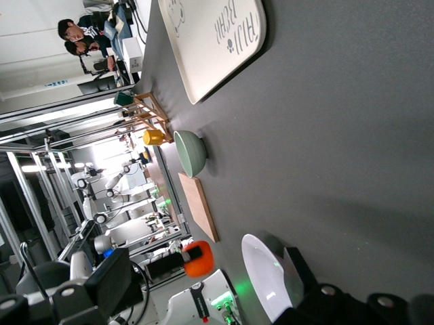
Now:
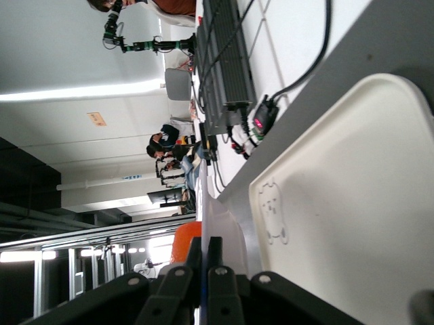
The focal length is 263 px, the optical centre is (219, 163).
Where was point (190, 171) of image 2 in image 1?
[114, 37]
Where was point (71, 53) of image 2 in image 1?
out of view
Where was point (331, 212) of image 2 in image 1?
out of view
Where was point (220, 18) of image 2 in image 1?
out of view
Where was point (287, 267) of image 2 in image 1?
[187, 39]
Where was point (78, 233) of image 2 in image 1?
[12, 114]
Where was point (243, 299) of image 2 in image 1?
on the gripper
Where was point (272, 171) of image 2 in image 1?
out of view
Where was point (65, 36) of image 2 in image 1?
out of view
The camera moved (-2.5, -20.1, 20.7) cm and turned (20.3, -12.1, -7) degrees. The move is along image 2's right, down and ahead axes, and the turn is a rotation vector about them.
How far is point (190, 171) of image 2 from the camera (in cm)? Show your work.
Same point in image 1: (114, 37)
Lens distortion: small
Without the rotation = (114, 37) rotated by (-20.3, 12.1, 7) degrees = (190, 135)
Disparity in y = 135 − 171 = -36 px
Pixels from centre = 135 − 163 = -28 px
Depth = (focal length × move down − pixels from centre × move ahead) ÷ disparity = (263 × (-20.1) − (-28) × 20.7) ÷ (-36) = (-5286.3 − (-579.6)) ÷ (-36) = -4706.7 ÷ (-36) = 130.7 cm
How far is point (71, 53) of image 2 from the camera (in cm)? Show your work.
Same point in image 1: out of view, so can't triangulate
Depth by eye ≈ 273.4 cm
